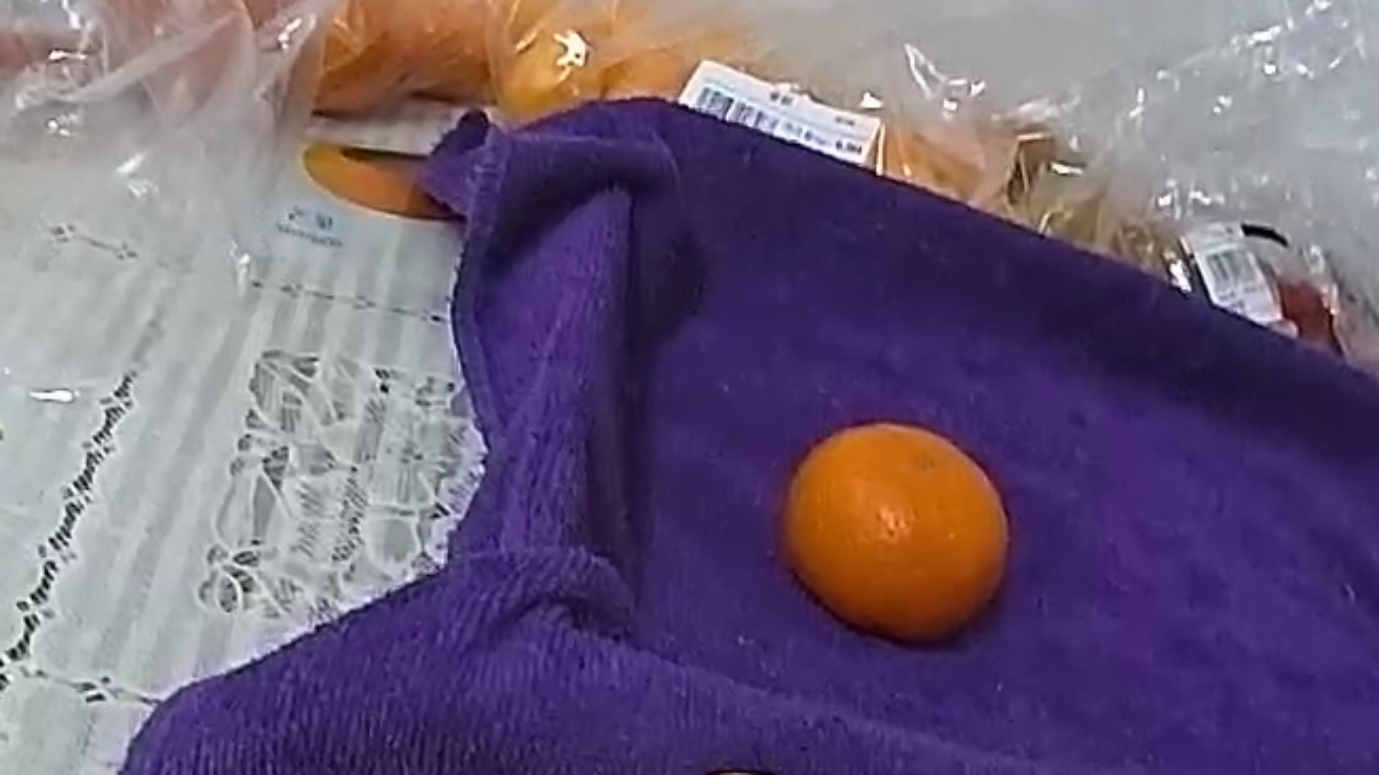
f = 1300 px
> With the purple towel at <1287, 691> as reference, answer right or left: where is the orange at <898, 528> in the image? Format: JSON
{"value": "left"}
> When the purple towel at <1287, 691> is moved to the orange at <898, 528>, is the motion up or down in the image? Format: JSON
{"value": "up"}
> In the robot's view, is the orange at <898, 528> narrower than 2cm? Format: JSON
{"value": false}
